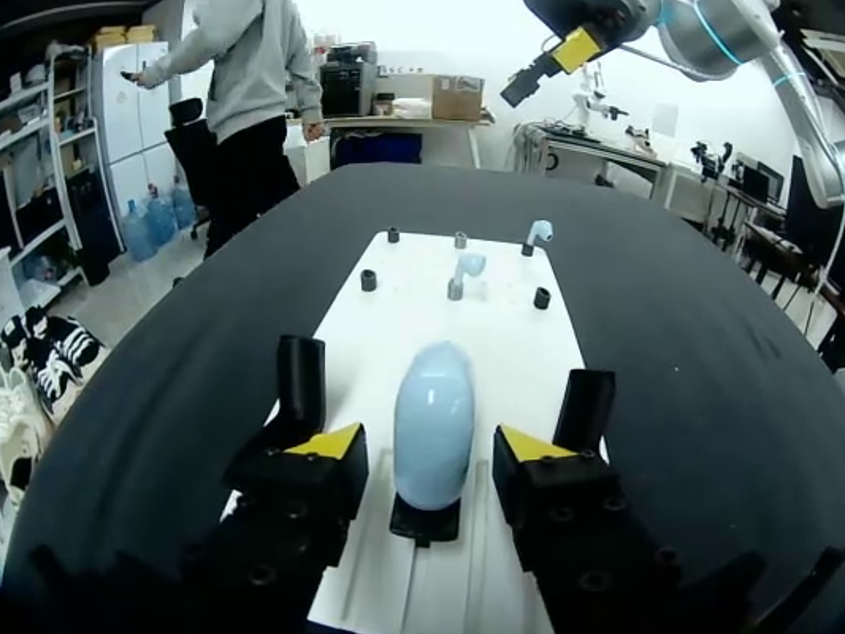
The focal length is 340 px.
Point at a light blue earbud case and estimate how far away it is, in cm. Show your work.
Position in the image: (432, 409)
Opposite edges: (393, 425), (473, 425)
Span in pixels = 473 - 393 = 80 px
True span ≈ 2.3 cm
Distance = focal length * true span / span in pixels = 340 * 2.3 / 80 = 9.8 cm
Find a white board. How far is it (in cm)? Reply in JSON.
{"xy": [517, 338], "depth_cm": 19.7}
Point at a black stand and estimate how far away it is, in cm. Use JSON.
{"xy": [425, 517], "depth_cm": 8.7}
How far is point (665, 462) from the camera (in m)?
0.13
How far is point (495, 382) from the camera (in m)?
0.17
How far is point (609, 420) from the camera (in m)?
0.15
